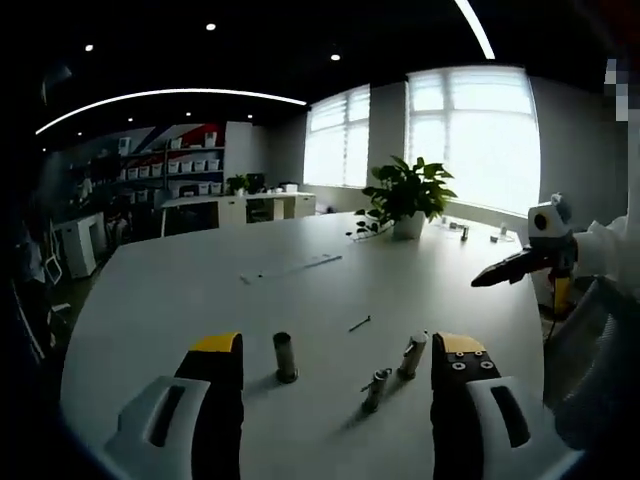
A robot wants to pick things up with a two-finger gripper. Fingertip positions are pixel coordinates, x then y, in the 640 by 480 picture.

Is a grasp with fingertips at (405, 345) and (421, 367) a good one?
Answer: Yes

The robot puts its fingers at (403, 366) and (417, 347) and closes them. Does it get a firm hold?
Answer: No

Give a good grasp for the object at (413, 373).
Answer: [[402, 346], [420, 367]]

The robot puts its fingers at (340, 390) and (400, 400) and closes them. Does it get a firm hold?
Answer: Yes

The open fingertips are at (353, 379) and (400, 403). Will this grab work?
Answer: Yes

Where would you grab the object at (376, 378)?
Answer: [[360, 384], [390, 401]]

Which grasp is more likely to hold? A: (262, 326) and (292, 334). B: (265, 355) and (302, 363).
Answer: B

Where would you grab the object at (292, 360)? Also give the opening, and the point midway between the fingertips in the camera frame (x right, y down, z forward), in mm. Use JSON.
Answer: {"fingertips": [[266, 359], [303, 356]], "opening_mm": 42, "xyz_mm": [-53, 126, 204]}

